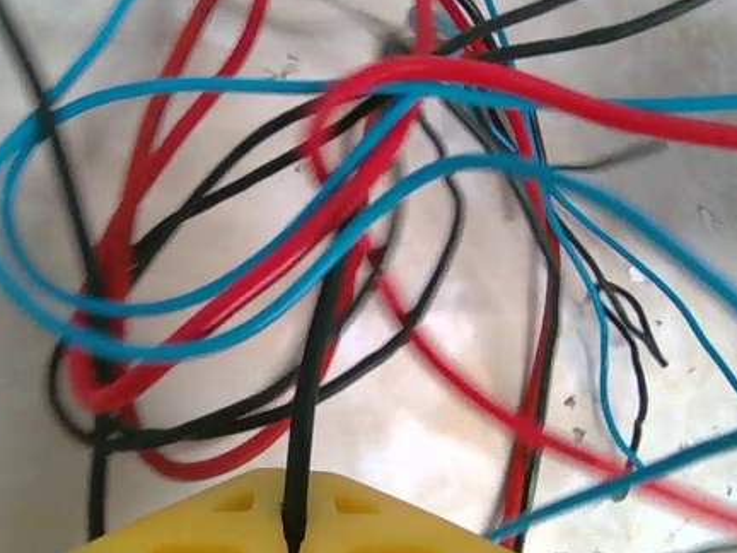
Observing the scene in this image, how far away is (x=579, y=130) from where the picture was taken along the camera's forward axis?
200 mm

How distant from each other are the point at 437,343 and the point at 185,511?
0.085m

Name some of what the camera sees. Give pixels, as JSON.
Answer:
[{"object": "cables", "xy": [608, 116]}]

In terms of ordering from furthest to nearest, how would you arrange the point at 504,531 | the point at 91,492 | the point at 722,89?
1. the point at 722,89
2. the point at 504,531
3. the point at 91,492

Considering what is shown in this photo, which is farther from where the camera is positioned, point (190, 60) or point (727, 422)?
point (727, 422)

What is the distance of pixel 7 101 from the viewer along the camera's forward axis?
0.101 metres

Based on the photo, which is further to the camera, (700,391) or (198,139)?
(700,391)

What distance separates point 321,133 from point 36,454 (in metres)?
0.077

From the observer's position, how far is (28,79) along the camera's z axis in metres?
0.102

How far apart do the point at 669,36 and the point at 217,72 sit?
183mm

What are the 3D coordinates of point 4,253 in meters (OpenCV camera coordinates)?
(-0.056, -0.004, 0.098)

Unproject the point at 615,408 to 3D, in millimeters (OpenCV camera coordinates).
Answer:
(66, 36, 191)

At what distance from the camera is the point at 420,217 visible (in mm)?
155

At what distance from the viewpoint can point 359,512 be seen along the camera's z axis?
79 millimetres

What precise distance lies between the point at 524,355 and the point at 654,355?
0.190 ft

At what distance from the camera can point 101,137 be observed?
0.110 m

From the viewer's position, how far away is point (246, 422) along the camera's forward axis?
0.118 m

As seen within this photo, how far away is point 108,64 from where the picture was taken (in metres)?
0.113
